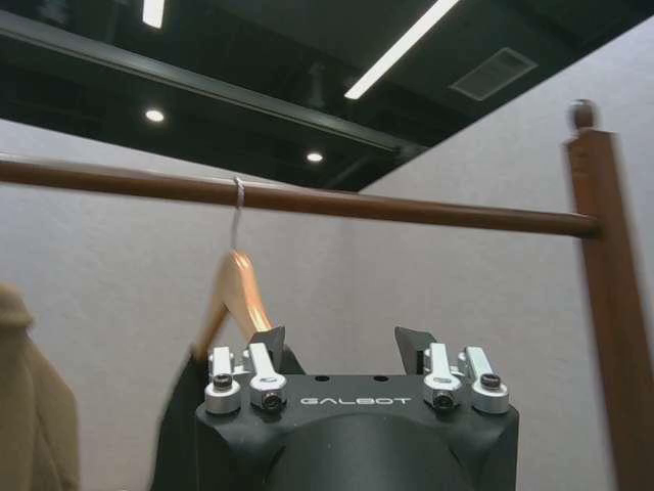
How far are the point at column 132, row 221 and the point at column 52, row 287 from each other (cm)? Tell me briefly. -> approx 22.9 centimeters
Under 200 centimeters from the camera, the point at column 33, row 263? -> yes
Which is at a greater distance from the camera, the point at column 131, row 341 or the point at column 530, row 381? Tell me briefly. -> The point at column 131, row 341 is further.
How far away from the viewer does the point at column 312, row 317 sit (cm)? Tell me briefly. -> 124.8 centimeters from the camera.
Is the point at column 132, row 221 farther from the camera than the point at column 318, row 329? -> no
